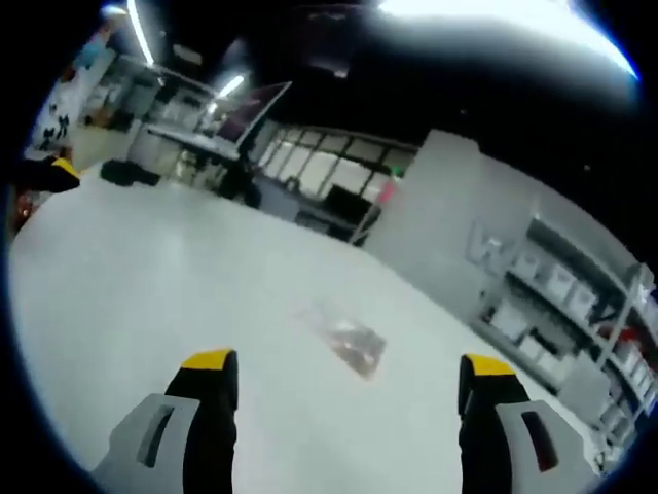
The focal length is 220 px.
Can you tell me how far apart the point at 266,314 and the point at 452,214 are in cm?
255.9

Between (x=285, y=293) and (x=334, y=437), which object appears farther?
(x=285, y=293)

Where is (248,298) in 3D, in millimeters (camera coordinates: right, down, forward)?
(-114, 54, 245)

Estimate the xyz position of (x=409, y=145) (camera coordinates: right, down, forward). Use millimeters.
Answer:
(1122, -1799, 3173)

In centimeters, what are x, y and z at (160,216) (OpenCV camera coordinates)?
(-30.2, -6.3, 26.7)

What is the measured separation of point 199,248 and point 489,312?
2.392m

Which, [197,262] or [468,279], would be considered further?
[468,279]

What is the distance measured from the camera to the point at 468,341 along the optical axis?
1.973 ft

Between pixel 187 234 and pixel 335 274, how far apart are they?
34.6 centimetres

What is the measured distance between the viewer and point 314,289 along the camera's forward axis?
37.9cm

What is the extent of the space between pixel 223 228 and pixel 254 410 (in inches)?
14.07

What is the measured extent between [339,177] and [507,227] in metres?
3.060

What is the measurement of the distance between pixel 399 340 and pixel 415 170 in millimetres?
2819

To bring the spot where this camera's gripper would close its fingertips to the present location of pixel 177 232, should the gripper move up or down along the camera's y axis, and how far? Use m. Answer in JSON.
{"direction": "up", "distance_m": 0.090}

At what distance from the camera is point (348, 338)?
0.949ft

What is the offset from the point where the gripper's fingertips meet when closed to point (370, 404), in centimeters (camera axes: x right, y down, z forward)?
(1.8, 9.8, 5.5)

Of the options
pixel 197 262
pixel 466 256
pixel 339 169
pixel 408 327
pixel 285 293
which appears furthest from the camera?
pixel 339 169

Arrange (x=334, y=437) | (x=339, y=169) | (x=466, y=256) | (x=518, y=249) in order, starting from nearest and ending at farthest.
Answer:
1. (x=334, y=437)
2. (x=518, y=249)
3. (x=466, y=256)
4. (x=339, y=169)

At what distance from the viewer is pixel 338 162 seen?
4.087m

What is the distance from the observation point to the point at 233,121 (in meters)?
0.549

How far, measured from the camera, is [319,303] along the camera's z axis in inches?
13.51

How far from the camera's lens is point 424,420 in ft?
0.607

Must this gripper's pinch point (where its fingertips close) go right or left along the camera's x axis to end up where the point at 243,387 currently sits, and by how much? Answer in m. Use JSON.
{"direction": "left", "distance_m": 0.088}

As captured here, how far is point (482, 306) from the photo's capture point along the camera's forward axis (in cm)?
188.2

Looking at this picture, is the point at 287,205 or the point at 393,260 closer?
the point at 287,205

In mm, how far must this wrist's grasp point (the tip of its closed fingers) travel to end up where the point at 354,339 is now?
178

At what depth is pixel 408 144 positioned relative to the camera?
3181mm
